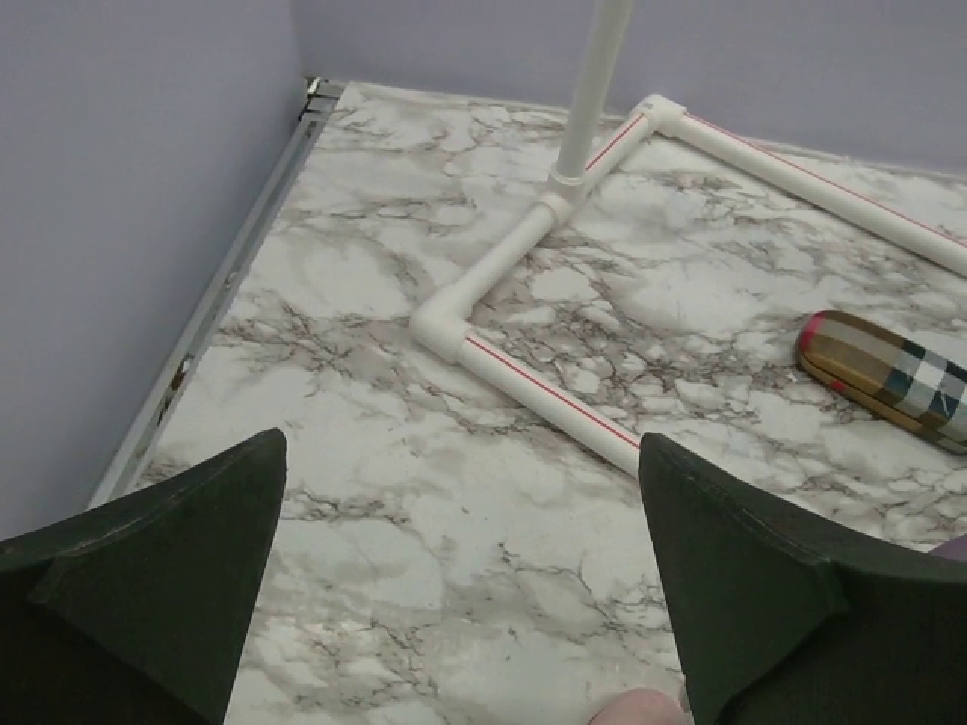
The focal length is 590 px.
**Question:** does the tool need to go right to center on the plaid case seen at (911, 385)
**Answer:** Yes

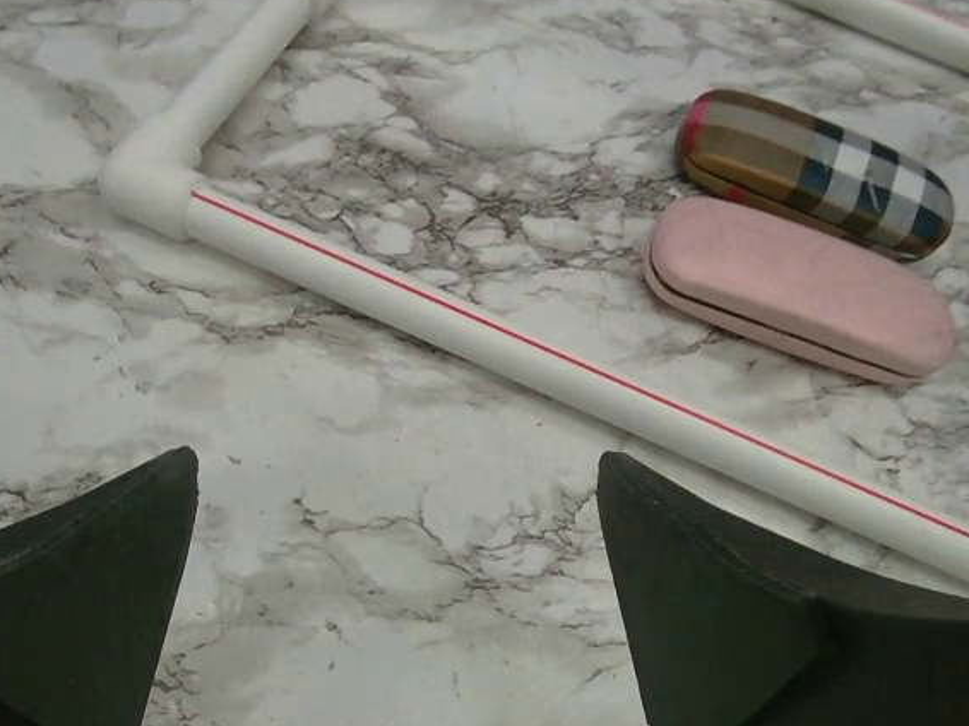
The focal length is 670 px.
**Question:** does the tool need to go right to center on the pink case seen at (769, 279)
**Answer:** Yes

